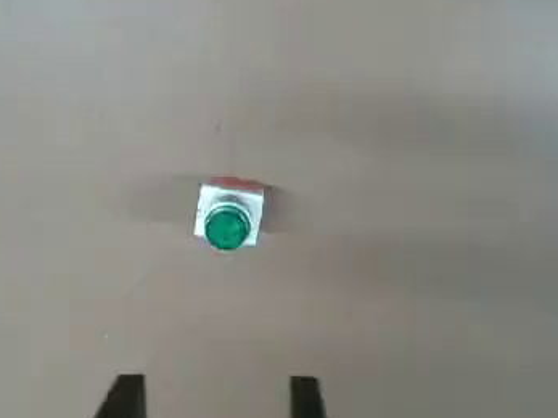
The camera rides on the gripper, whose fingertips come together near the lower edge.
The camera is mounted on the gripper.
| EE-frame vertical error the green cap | Up by 1.8 cm |
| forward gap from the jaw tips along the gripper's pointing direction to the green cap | 18.1 cm |
